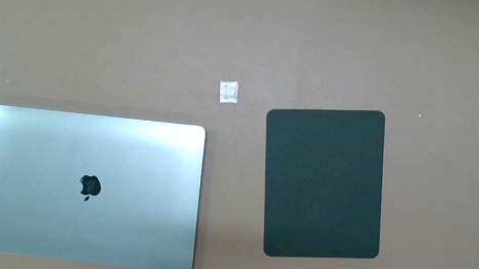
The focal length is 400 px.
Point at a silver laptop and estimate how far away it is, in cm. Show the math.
Location: (95, 189)
Endpoints: (85, 261), (100, 115)
Apparent size = √((100 − 85)² + (261 − 115)²) = 147 px
Actual size ≈ 20.9 cm
Distance from the camera = focal length × actual size ÷ apparent size = 400 × 20.9 ÷ 147 = 56.9 cm
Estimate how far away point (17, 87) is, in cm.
56.5
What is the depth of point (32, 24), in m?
0.557
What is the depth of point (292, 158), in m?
0.559
